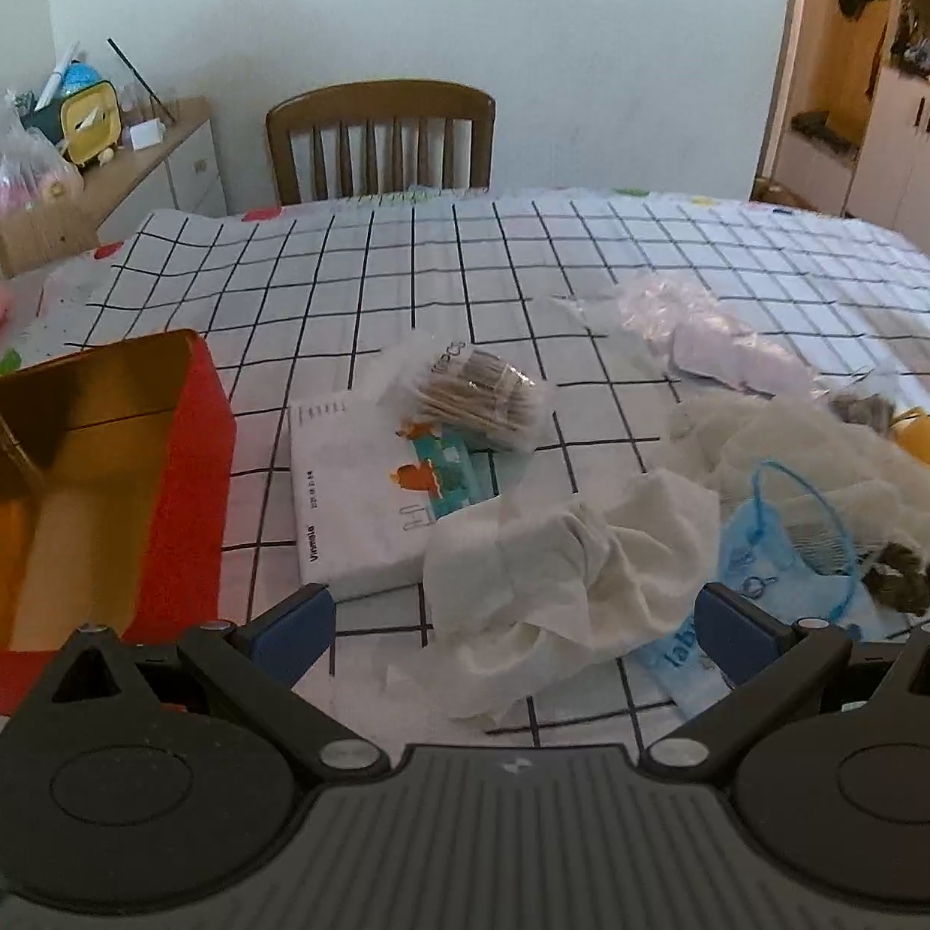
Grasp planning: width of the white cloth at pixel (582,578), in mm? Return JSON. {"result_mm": 77}
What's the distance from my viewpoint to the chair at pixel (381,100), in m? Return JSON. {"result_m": 0.886}
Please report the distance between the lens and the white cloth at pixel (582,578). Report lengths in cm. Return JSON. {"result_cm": 20.8}
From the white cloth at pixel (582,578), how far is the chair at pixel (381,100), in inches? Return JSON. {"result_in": 40.1}
